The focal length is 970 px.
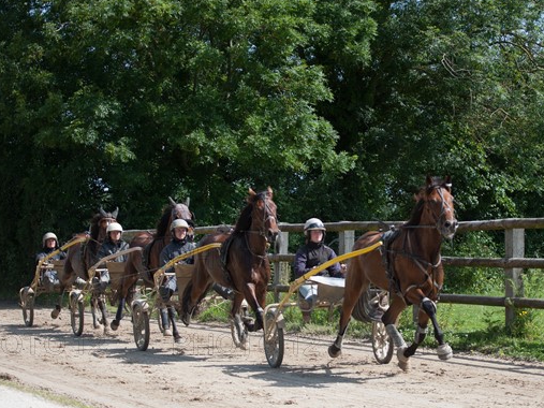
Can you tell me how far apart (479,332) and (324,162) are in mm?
12643

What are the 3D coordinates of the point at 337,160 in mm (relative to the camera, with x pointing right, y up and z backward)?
(1750, 1162, -25846)

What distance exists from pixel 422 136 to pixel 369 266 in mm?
18059

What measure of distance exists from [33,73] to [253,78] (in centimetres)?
549

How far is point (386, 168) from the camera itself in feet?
95.2

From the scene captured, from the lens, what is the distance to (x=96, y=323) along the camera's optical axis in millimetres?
17009

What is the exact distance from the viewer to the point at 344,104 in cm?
2951

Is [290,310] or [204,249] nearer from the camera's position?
[204,249]

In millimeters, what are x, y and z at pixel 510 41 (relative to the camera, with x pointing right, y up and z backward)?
(7005, 4780, -28382)

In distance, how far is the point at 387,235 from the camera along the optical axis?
1108cm

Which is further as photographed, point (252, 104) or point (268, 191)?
point (252, 104)

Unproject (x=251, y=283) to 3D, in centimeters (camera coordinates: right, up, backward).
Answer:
(-27, -105, -1268)

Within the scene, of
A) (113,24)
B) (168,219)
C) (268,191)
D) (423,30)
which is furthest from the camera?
(423,30)

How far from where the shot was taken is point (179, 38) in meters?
24.2

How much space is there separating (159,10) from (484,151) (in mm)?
11392

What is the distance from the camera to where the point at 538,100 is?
1039 inches

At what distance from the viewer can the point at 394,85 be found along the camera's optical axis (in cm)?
2914

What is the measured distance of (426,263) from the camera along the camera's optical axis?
1053 cm

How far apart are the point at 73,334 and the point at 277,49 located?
10.5 metres

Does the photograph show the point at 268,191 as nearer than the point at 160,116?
Yes

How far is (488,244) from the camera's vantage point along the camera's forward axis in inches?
1110

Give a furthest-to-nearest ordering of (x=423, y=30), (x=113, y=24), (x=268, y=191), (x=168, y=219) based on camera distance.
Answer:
1. (x=423, y=30)
2. (x=113, y=24)
3. (x=168, y=219)
4. (x=268, y=191)

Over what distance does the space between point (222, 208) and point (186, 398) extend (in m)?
17.0
